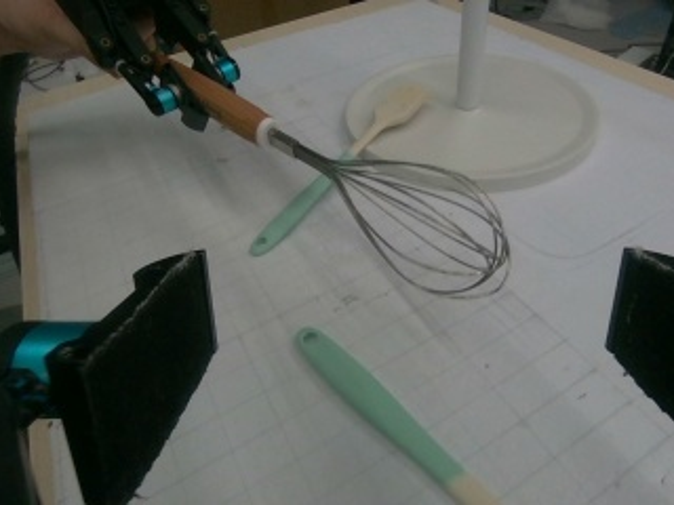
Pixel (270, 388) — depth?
Close to 23.0 centimetres.
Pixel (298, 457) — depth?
Close to 20.3 centimetres.
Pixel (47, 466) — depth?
Close to 21.7 centimetres.
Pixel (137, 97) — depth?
Close to 49.5 centimetres.
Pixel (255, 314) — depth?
Close to 26.4 centimetres.
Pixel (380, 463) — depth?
Close to 19.6 centimetres.
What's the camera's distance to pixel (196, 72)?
29.8 centimetres from the camera.
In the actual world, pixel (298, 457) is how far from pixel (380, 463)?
Approximately 3.6 centimetres.
